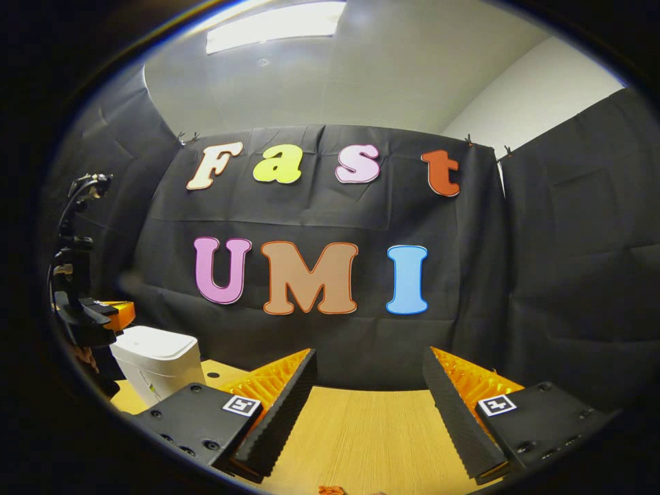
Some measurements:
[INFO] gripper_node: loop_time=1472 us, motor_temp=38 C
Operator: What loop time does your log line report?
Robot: The loop time reported is 1472 us.
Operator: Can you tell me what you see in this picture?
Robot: Colourful letters hang on a black cloth backdrop behind a light wooden surface, with a white container on the left and my two orange and black gripper fingers in front.
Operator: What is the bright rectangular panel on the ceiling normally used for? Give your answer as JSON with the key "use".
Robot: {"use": "lighting the room"}
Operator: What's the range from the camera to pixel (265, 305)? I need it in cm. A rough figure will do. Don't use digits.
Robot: eighty-one centimetres
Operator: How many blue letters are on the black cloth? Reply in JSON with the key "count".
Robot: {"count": 1}
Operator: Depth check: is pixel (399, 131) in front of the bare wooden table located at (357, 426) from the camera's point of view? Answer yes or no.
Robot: no
